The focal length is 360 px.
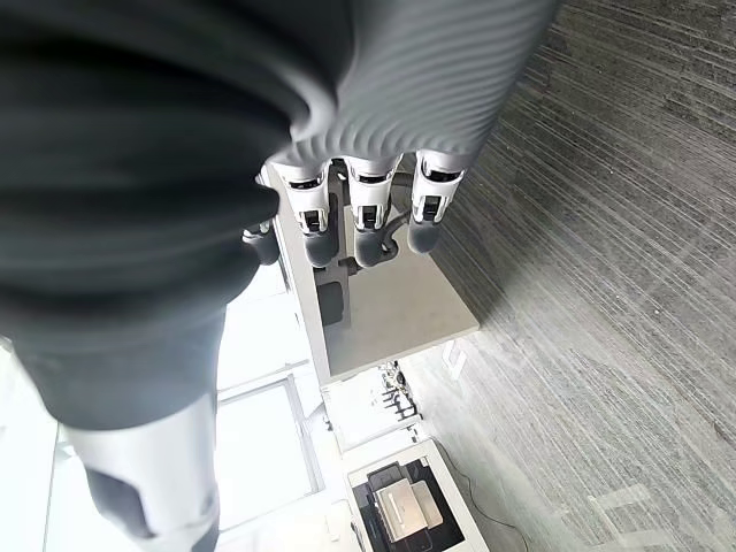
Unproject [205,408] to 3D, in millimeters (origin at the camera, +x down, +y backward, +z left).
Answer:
(30, -93, 37)

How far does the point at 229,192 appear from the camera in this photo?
6.5 cm

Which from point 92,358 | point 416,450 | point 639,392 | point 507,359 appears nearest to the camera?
point 92,358

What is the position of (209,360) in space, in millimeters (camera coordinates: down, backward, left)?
(17, -90, 35)

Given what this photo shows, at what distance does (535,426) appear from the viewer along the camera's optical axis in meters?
1.236

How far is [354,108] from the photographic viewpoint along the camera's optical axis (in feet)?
0.285

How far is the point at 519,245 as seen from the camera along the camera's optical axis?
1.051 m

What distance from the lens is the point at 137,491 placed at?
88 millimetres

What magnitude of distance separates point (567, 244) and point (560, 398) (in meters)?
0.482

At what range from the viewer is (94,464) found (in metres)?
0.085

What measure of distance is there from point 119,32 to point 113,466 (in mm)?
85

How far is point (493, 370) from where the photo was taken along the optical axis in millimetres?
1367

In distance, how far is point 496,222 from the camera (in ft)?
3.648

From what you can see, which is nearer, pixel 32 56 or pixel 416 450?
pixel 32 56

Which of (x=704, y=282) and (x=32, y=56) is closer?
(x=32, y=56)

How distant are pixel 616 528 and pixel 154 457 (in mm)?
1380

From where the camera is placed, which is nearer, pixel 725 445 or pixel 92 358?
pixel 92 358

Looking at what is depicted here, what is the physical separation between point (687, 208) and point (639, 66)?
264mm

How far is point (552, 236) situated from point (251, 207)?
101.4cm

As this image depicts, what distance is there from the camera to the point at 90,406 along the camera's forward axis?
7.9cm

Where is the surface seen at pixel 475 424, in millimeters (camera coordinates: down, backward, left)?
(597, -1652, -567)

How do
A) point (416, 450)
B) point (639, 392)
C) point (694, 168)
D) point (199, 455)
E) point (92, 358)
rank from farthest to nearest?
point (416, 450), point (639, 392), point (694, 168), point (199, 455), point (92, 358)

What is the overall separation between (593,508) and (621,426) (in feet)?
1.251
